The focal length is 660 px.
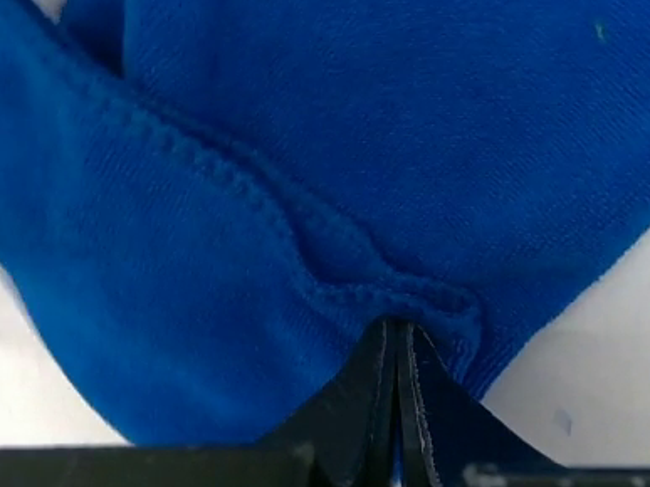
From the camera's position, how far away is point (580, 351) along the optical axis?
139 mm

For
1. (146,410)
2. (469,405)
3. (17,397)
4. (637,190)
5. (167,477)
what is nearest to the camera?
(167,477)

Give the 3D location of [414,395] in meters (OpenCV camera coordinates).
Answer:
(0.013, 0.023, 0.097)

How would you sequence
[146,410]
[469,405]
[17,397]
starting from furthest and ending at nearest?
[17,397] > [146,410] > [469,405]

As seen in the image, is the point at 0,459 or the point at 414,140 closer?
the point at 0,459

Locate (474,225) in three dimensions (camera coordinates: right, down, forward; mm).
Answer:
(30, -4, 131)

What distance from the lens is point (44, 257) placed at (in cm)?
16.6

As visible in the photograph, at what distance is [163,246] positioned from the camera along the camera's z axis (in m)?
0.154

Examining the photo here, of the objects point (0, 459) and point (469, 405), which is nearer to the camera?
point (0, 459)

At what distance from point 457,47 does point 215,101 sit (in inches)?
2.07

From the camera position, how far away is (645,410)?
137 mm

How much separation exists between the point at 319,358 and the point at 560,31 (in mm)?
85

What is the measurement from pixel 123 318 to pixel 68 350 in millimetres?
22

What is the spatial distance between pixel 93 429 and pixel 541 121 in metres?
0.161

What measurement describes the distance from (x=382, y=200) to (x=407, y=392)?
0.049 meters

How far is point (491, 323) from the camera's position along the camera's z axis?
0.136m

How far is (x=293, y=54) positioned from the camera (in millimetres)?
136

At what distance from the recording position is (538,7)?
116mm

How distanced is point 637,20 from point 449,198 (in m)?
0.047

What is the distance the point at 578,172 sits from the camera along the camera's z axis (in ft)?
0.395

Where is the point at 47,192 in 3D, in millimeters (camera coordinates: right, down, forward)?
(-63, -12, 159)

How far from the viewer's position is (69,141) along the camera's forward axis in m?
0.152

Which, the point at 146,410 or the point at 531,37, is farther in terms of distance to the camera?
the point at 146,410
